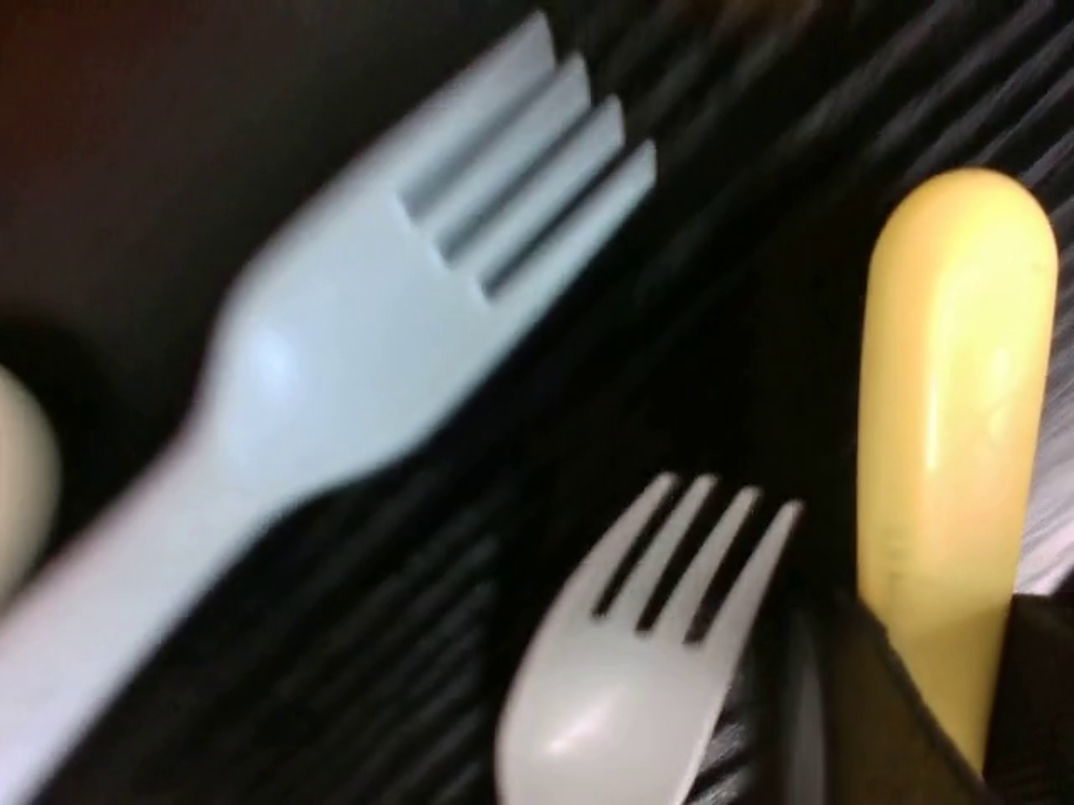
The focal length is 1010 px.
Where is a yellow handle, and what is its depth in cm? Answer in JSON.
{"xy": [954, 403], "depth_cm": 10.4}
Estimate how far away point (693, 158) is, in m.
0.130
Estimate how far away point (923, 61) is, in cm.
12.8
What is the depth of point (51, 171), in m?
0.134
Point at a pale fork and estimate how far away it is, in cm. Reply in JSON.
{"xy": [630, 688], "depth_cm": 13.2}
